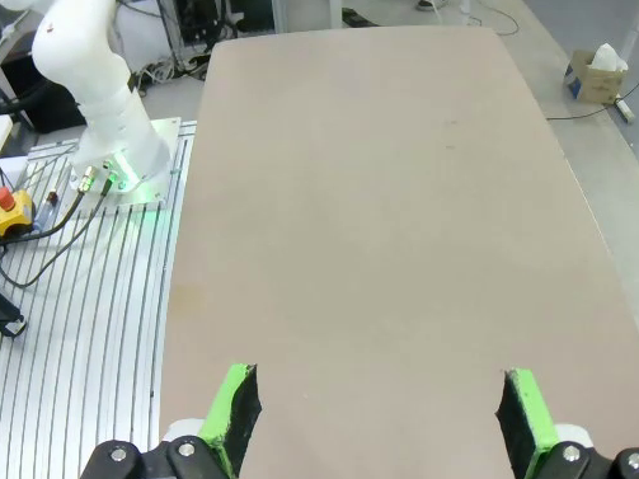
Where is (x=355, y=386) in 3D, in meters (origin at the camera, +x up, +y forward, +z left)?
(-0.164, 0.487, -0.038)

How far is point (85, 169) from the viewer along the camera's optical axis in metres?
0.81

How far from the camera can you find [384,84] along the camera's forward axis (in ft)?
2.54

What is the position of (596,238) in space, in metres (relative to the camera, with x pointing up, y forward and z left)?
(0.001, 0.567, -0.394)

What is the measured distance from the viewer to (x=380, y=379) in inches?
19.31

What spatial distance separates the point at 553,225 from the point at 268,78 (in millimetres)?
559

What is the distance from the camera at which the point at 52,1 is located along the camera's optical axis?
0.55 m

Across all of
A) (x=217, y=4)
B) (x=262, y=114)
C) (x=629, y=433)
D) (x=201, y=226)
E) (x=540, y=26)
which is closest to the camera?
(x=629, y=433)

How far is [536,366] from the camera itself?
1.567 ft

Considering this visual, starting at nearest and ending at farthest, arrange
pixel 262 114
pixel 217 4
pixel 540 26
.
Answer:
pixel 262 114 → pixel 217 4 → pixel 540 26

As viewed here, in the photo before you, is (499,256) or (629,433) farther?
(499,256)

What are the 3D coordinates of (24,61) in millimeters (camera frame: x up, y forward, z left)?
(870, 1808, 1477)

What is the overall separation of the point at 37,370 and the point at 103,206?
1.146 ft

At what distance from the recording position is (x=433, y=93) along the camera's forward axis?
75.6cm

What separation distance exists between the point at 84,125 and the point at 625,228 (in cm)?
270.8

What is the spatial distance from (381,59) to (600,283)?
0.57 meters

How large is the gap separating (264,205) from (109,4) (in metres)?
0.43

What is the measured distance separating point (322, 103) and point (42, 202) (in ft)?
2.07

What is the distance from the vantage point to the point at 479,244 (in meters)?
0.58

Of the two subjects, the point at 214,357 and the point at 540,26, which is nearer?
the point at 214,357

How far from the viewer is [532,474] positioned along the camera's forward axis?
0.09 m

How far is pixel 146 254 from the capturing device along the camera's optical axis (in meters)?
0.78

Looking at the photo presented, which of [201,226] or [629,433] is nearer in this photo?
[629,433]
